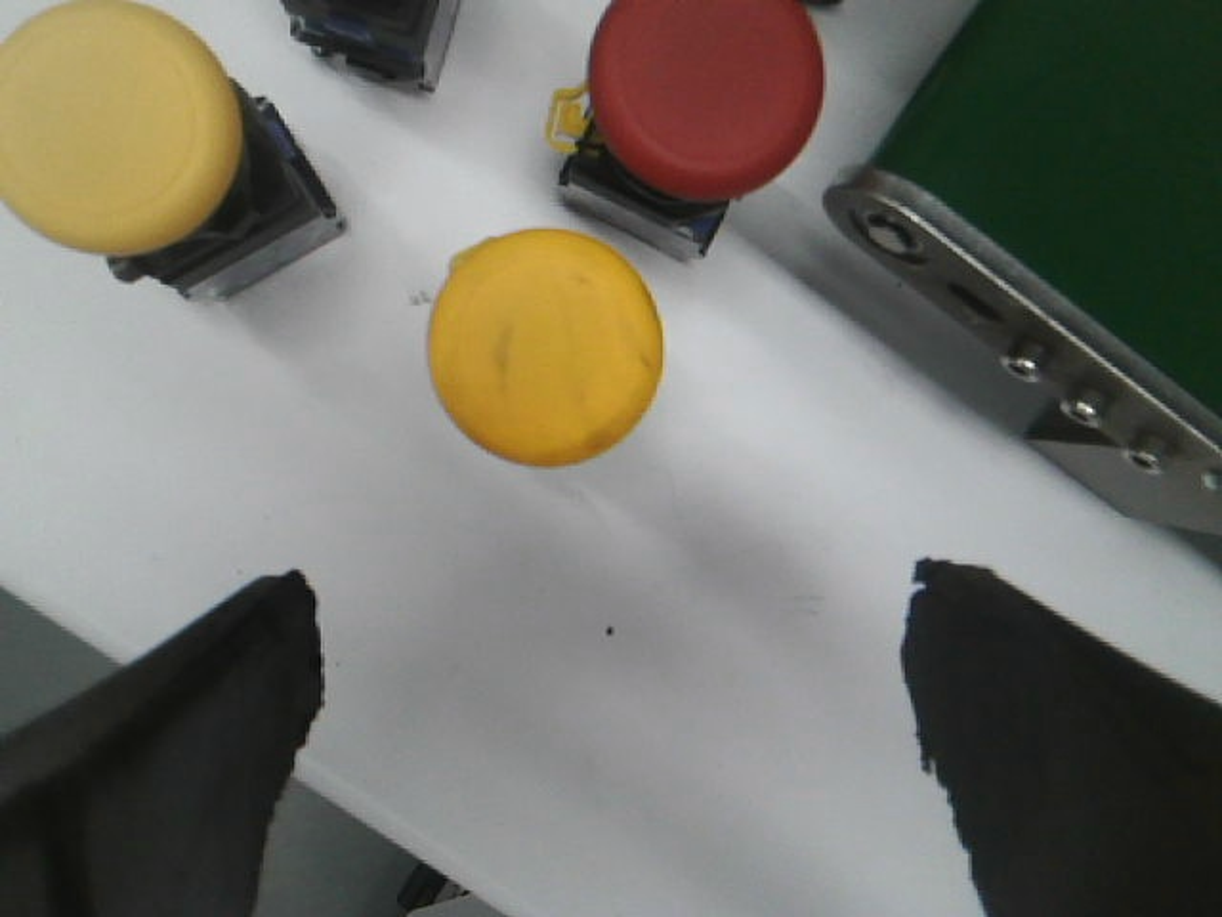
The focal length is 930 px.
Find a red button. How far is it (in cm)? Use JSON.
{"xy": [707, 86], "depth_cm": 15.1}
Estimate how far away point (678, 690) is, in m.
0.225
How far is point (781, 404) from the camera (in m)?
0.227
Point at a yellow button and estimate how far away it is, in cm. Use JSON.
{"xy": [545, 335], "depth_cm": 15.0}
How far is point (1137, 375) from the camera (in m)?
0.160
